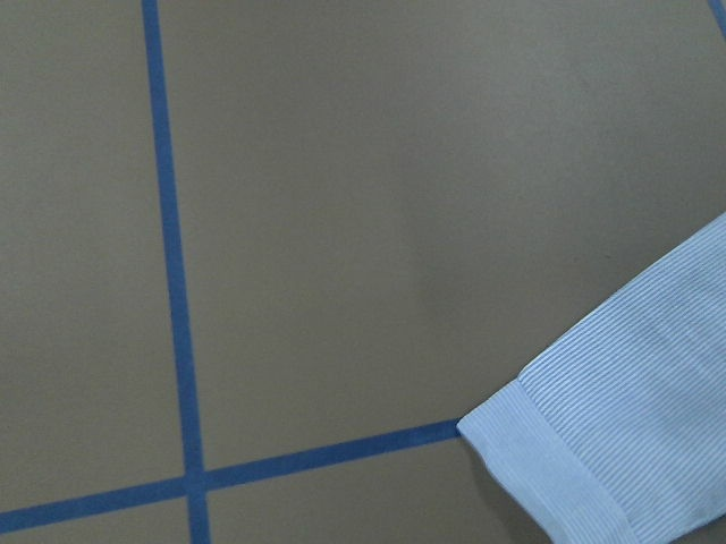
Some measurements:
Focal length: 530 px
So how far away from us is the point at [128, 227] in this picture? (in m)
0.308
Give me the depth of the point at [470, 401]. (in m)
0.299
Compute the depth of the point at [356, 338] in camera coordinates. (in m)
0.302
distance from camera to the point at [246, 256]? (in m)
0.309
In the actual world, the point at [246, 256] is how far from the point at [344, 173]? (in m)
0.079
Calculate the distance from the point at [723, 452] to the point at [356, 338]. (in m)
0.211
